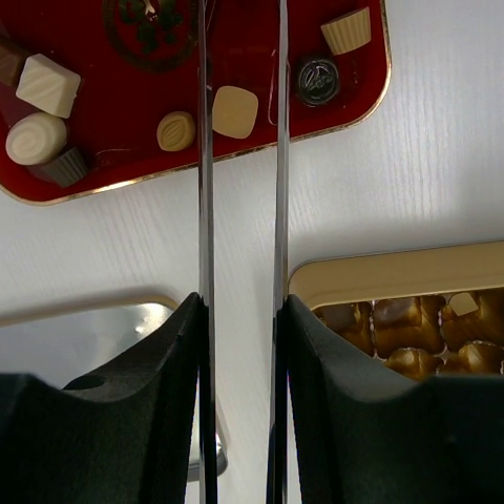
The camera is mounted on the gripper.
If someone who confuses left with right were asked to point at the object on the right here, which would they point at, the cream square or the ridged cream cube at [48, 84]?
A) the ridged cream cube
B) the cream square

A

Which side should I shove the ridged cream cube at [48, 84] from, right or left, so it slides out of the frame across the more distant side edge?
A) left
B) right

A

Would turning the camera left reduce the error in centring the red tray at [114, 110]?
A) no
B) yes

B

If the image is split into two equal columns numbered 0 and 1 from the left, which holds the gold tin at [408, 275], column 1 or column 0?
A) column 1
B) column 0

A

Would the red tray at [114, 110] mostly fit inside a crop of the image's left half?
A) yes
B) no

A

